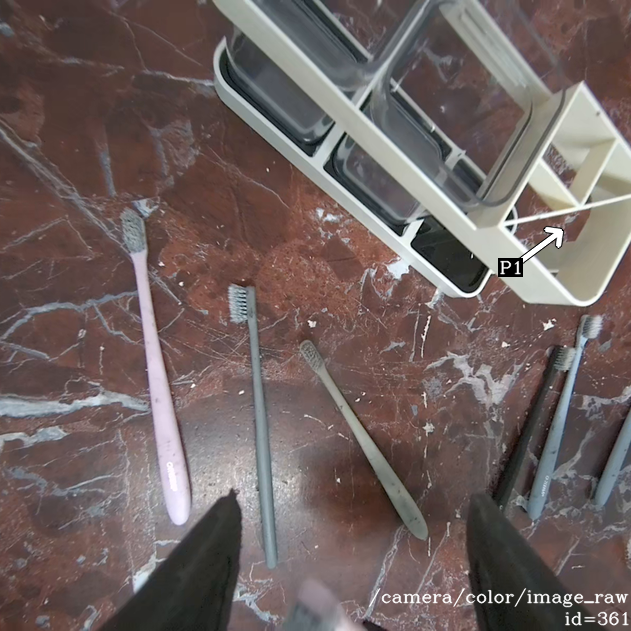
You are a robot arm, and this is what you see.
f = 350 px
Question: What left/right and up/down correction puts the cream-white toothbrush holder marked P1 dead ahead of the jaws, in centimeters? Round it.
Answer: Right 19 cm / up 1 cm.

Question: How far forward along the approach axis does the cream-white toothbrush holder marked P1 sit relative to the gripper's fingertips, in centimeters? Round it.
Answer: 25 cm.

